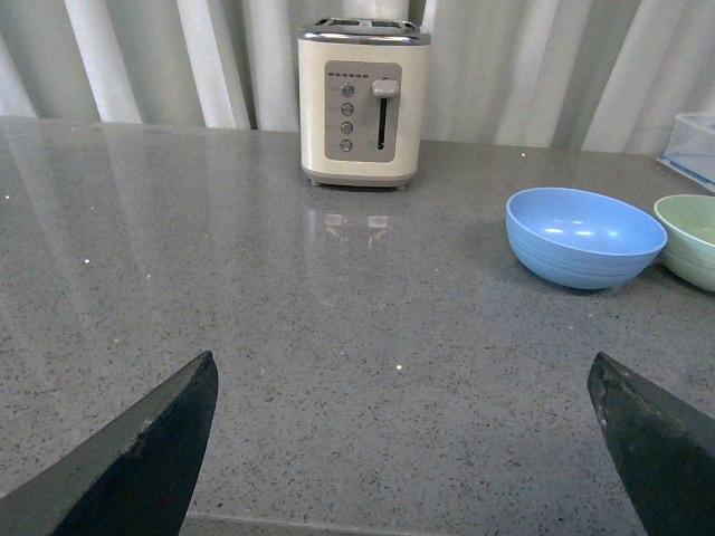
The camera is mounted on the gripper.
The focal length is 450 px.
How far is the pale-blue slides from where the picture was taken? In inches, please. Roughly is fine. Can't see any pale-blue slides
Compute the depth of the spot at pixel 417,267 in camera coordinates. In inches, please. Roughly is fine. 16
Estimate the distance from the camera to the spot at pixel 461,443. In inches, please. Roughly is fine. 10
